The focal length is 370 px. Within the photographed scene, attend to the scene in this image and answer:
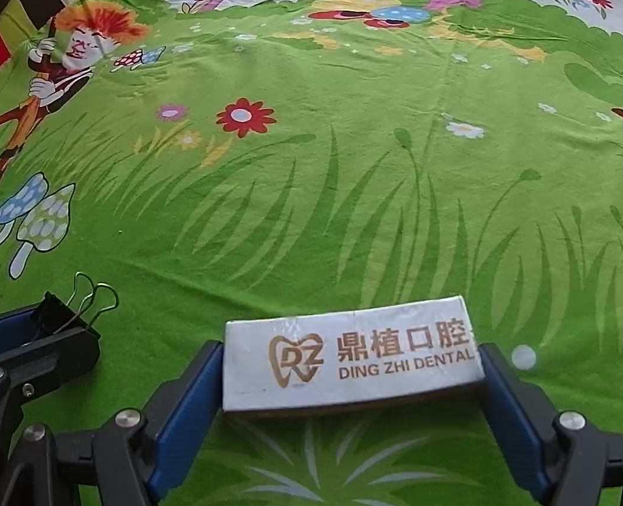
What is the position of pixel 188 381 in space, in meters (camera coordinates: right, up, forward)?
(-0.035, -0.035, 0.092)

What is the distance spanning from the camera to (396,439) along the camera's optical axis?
0.105 meters

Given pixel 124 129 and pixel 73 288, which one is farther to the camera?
pixel 124 129

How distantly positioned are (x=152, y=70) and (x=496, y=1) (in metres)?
0.344

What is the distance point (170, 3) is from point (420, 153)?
15.82 inches

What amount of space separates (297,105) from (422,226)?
112 millimetres

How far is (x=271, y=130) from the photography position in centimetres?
19.4

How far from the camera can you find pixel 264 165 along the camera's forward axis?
0.179 meters

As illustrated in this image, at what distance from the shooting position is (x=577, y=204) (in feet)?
0.477

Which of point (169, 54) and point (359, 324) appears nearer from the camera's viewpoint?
point (359, 324)

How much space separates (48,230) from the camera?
6.87 inches

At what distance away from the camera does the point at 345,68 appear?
8.92 inches

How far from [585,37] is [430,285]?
33.4 cm

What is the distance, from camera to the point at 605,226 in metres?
0.136

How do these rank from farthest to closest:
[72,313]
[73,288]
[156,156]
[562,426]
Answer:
1. [156,156]
2. [73,288]
3. [72,313]
4. [562,426]

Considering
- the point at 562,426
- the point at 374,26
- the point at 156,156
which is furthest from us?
the point at 374,26

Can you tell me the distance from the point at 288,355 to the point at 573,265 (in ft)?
0.408

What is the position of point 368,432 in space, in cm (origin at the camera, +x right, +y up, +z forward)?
(1.7, -5.9, 10.8)

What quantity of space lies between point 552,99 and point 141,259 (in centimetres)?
26.9

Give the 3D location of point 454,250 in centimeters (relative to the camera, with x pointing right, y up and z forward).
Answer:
(5.8, 0.1, 14.0)

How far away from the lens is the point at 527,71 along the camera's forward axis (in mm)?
214

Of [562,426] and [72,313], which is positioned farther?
[72,313]

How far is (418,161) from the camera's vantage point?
0.169 metres
